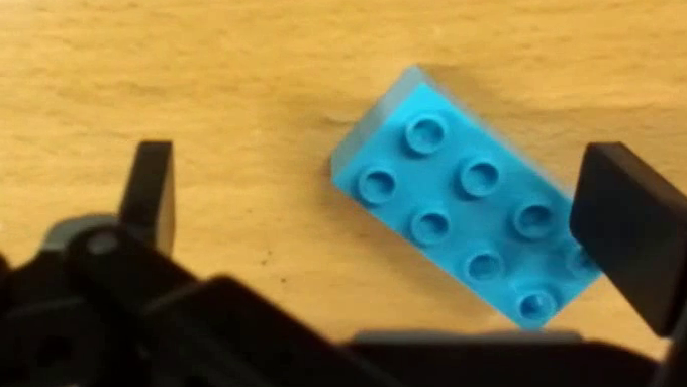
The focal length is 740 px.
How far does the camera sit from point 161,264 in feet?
0.351

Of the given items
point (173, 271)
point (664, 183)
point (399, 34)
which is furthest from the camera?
point (399, 34)

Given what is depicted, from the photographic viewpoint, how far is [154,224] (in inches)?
4.84

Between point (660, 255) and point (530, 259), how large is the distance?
5.3 cm

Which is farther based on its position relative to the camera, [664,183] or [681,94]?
[681,94]

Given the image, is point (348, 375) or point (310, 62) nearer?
point (348, 375)

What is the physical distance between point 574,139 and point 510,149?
2.8cm

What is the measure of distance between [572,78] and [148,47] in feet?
0.356

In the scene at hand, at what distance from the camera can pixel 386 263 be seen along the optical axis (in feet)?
0.715

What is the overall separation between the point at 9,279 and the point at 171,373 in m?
0.030

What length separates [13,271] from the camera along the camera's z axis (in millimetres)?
108

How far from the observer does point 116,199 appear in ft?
0.683

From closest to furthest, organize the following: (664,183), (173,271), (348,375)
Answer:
(348,375)
(173,271)
(664,183)

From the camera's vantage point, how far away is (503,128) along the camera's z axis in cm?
20.1

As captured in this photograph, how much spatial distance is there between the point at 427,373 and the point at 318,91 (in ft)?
0.375

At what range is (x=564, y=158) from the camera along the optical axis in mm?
205

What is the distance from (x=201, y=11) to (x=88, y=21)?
0.099ft

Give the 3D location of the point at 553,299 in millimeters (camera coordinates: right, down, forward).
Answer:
(51, 26, 195)

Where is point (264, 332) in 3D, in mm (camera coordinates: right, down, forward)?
(-9, 16, 88)

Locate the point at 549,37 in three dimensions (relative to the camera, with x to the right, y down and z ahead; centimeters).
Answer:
(5.0, -3.9, 18.9)

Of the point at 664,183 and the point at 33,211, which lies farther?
the point at 33,211

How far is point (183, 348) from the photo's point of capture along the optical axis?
0.088 meters

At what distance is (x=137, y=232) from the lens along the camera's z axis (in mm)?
120
